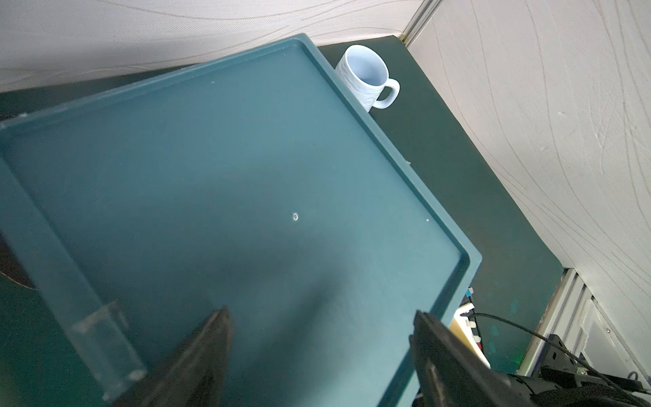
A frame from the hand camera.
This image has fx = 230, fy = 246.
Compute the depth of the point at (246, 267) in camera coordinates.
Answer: 10.8 cm
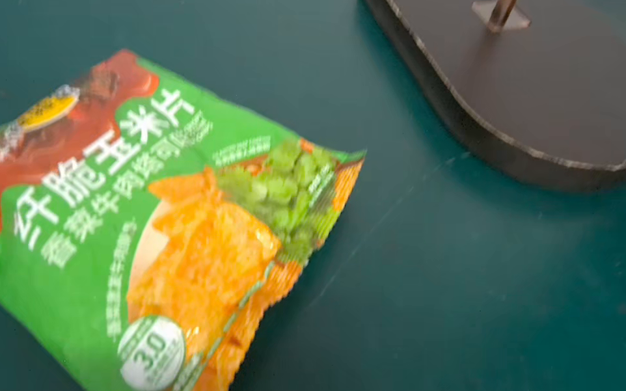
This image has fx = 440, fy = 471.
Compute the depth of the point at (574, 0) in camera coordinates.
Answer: 27.5 cm
